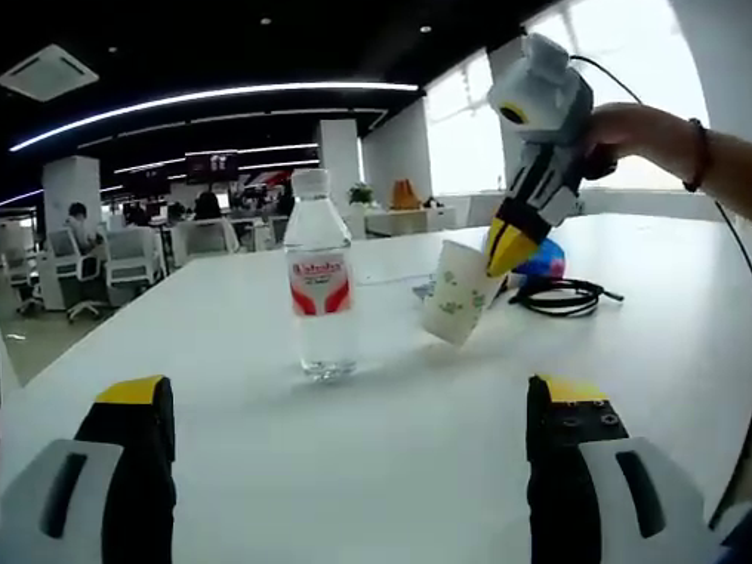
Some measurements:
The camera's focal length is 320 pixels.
If one person said the paper cup is left of the bottle seen at (x=319, y=237) and another said the bottle seen at (x=319, y=237) is left of the paper cup, which claim would be wrong, the second claim or the first claim? -> The first claim
If this photo were flipped top-to-bottom, would the paper cup appear to the right or left of the bottle seen at (x=319, y=237)? -> Right
